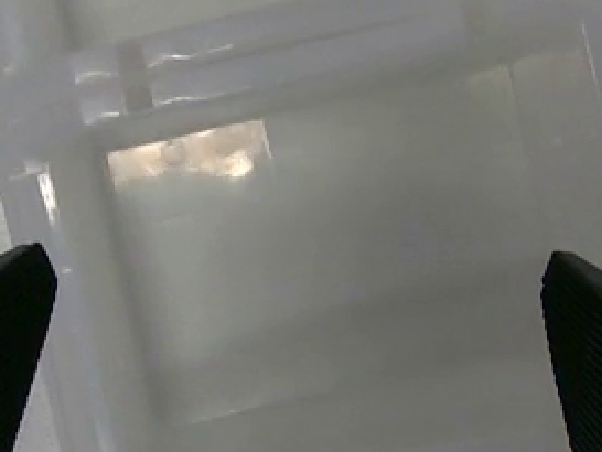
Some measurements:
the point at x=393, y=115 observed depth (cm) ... 29.2
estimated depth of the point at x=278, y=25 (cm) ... 22.8
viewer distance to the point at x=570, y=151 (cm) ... 29.5
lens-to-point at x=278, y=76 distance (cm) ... 23.4
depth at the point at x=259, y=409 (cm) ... 30.0
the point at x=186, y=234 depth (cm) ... 29.5
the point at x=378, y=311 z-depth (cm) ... 29.7
